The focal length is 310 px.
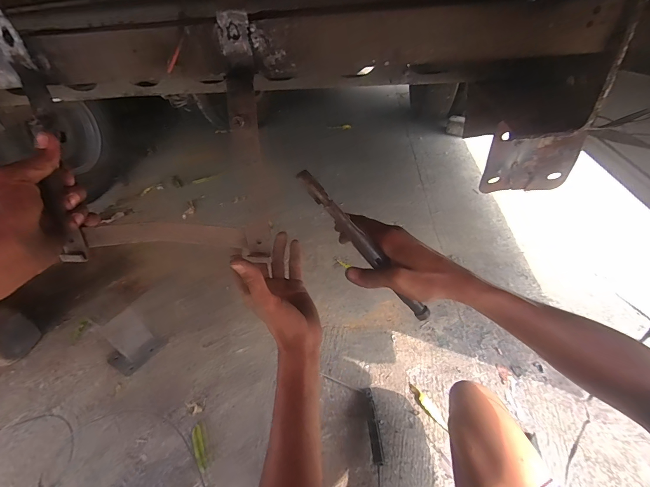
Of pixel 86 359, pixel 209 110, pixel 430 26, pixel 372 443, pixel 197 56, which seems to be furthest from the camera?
pixel 209 110

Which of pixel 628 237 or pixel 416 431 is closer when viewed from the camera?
pixel 416 431

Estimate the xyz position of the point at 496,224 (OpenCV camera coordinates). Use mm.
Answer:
(786, -88, 1439)

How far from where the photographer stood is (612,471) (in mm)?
712

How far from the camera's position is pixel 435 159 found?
197.9 centimetres

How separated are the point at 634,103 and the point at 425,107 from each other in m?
1.535

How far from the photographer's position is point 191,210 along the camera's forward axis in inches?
64.91

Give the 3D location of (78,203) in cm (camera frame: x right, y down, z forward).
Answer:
(-25.9, -4.1, 33.0)

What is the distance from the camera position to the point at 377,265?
1.114ft

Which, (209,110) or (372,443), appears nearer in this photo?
(372,443)

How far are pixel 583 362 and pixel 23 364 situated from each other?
153.6 centimetres

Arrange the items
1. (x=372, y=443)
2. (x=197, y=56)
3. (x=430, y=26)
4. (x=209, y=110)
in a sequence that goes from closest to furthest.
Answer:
1. (x=430, y=26)
2. (x=197, y=56)
3. (x=372, y=443)
4. (x=209, y=110)

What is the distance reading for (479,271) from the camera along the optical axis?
1249 millimetres

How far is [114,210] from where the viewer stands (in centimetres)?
178.2

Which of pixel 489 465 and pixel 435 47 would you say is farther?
pixel 489 465

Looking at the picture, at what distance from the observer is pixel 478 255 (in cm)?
131.1

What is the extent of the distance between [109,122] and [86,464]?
2.130 metres

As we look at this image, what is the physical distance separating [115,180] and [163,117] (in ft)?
1.960

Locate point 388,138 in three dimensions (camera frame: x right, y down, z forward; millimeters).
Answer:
(444, -735, 2216)

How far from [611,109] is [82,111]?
2.544 meters

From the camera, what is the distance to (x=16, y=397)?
100.0 centimetres

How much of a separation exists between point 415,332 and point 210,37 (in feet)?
3.295

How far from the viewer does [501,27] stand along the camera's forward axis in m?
0.254
